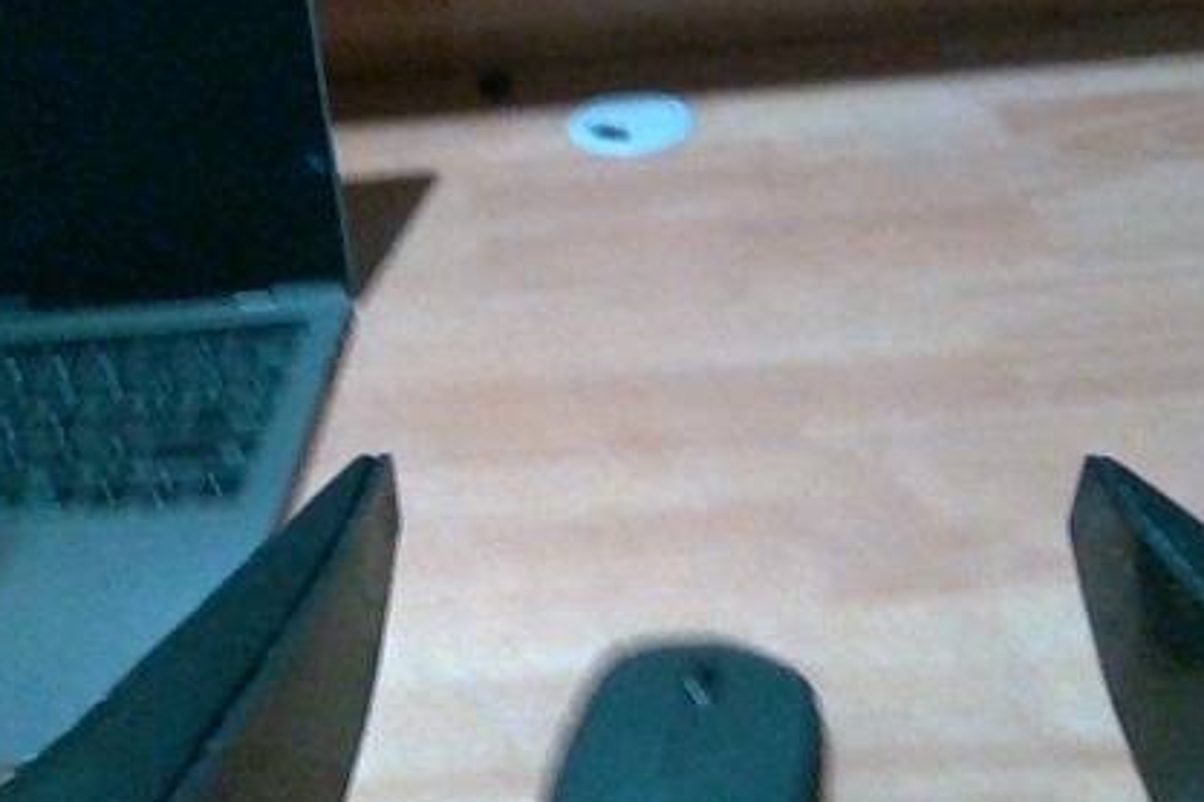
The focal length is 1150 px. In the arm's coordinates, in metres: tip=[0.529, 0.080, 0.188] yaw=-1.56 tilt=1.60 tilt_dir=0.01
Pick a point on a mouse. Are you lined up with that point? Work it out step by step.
Mouse: at (694, 751)
Spot straight below the gripper: below the picture
Gap right in the picture ~ -0.012 m
Gap up in the picture ~ 0.094 m
Picture right, in the arm's axes = (cos(yaw), sin(yaw)) = (cos(-1.56), sin(-1.56)) = (0.011, -1.000)
Picture up, in the arm's axes = (-sin(yaw), cos(yaw)) = (1.000, 0.011)
Move = gap right * picture right + gap up * picture up = -0.012 * (0.011, -1.000) + 0.094 * (1.000, 0.011) = (0.094, 0.013) m
New position = tip + move = (0.529, 0.080) + (0.094, 0.013) = (0.623, 0.093) m
Distance to move = sqrt(0.094**2 + 0.013**2) = 0.095 m
Lined up (within 0.02 m)? 0.095 >= 0.02, so no
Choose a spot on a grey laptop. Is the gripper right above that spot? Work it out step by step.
Grey laptop: at (1, 486)
Spot straight below the gripper: below the picture
Gap right in the picture ~ -0.246 m
Gap up in the picture ~ 0.228 m
Picture right, in the arm's axes = (cos(yaw), sin(yaw)) = (cos(-1.56), sin(-1.56)) = (0.011, -1.000)
Picture up, in the arm's axes = (-sin(yaw), cos(yaw)) = (1.000, 0.011)
Move = gap right * picture right + gap up * picture up = -0.246 * (0.011, -1.000) + 0.228 * (1.000, 0.011) = (0.225, 0.249) m
New position = tip + move = (0.529, 0.080) + (0.225, 0.249) = (0.754, 0.329) m
Distance to move = sqrt(0.225**2 + 0.249**2) = 0.336 m
Lined up (within 0.02 m)? 0.336 >= 0.02, so no
